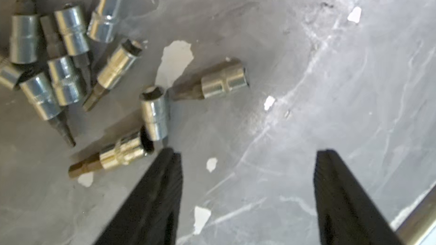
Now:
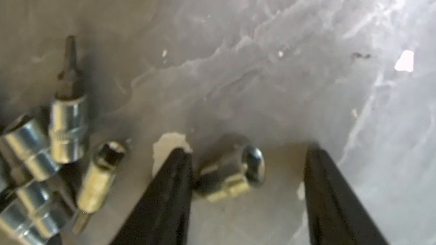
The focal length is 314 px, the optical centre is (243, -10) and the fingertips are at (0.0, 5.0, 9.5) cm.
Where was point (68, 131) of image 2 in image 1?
[107, 18]
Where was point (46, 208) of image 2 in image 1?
[69, 80]
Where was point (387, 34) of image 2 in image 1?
out of view
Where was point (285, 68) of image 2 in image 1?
[275, 4]
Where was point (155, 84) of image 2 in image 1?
out of view
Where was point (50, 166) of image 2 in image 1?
[81, 47]
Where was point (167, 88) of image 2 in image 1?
[186, 4]
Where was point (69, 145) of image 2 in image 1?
[105, 29]
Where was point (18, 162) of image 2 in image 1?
[58, 37]
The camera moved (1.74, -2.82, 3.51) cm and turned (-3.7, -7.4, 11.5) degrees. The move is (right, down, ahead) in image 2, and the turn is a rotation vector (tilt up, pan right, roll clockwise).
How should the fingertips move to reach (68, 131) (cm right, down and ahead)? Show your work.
Match in image 1: (107, 18)
Lens distortion: small
With the camera's turn undone = (107, 18) rotated by (3.7, 7.4, -11.5) degrees = (159, 18)
Shift in y = 18 - 131 = -113 px
Pixels from centre = 18 - (-10) = 28 px
Depth = (focal length × move down - pixels from centre × move ahead) / shift = (314 × (-2.82) - 28 × 3.51) / (-113) = (-885.48 - 98.28) / (-113) = -983.76 / (-113) = 8.7 cm
Right of the camera ≈ -4.9 cm
Down from the camera ≈ 3.7 cm
Offset = (right, down, depth) - fingertips = (-4.9, 3.7, 8.7) - (0.0, 5.0, 9.5) = (-4.9, -1.3, -0.8) cm
Between the fingers? maybe
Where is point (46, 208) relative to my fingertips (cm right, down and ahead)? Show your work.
Match in image 1: (69, 80)
Lens distortion: small
With the camera's turn undone = (69, 80) rotated by (3.7, 7.4, -11.5) degrees = (139, 81)
Shift in y = 81 - 208 = -127 px
Pixels from centre = 81 - (-10) = 91 px
Depth = (focal length × move down - pixels from centre × move ahead) / shift = (314 × (-2.82) - 91 × 3.51) / (-127) = (-885.48 - 319.41) / (-127) = -1204.89 / (-127) = 9.5 cm
Right of the camera ≈ -6.0 cm
Down from the camera ≈ 6.2 cm
Offset = (right, down, depth) - fingertips = (-6.0, 6.2, 9.5) - (0.0, 5.0, 9.5) = (-6.0, 1.2, 0.0) cm
Between the fingers? no
